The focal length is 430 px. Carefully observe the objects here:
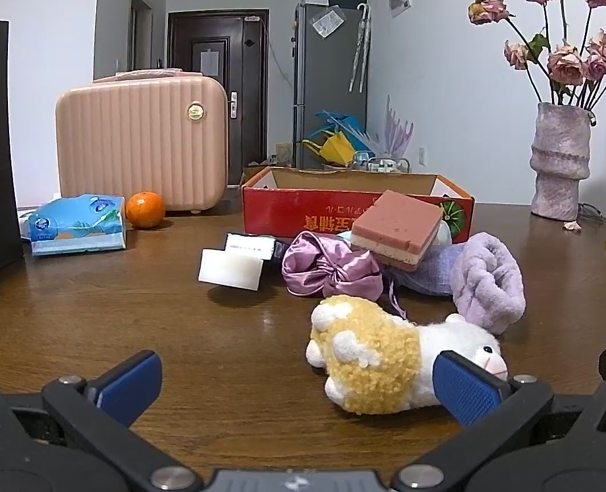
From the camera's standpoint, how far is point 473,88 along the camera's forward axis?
151.7cm

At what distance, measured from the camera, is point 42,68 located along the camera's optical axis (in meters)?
2.378

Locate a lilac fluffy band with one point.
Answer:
(489, 282)

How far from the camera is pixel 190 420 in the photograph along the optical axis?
0.240 meters

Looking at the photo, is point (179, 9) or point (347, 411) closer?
point (347, 411)

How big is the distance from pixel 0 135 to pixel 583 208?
1.112 metres

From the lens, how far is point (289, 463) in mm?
209

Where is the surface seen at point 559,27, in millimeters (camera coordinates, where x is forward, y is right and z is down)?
(923, 722, -618)

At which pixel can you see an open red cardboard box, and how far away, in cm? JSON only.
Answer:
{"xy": [301, 208], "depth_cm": 58.3}

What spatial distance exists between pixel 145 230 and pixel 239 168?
4510mm

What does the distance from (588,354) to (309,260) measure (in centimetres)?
28.2

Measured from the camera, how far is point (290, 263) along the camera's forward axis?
1.395ft

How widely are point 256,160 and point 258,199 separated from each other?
455.3 centimetres

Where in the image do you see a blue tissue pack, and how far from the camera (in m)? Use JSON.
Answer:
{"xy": [77, 225], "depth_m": 0.498}

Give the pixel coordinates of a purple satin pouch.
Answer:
(330, 271)

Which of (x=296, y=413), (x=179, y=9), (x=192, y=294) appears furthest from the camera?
(x=179, y=9)

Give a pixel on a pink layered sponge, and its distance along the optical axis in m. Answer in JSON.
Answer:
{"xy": [395, 228], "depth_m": 0.402}

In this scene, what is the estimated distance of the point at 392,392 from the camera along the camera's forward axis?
0.226m

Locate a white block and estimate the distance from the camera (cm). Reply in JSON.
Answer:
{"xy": [230, 271], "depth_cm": 38.9}

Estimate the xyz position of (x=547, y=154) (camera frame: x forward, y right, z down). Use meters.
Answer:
(0.752, 0.497, -0.187)

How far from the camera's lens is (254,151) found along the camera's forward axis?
4963 millimetres

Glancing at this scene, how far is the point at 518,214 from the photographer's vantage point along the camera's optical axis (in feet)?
2.612

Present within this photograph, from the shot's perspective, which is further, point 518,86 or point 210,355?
point 518,86
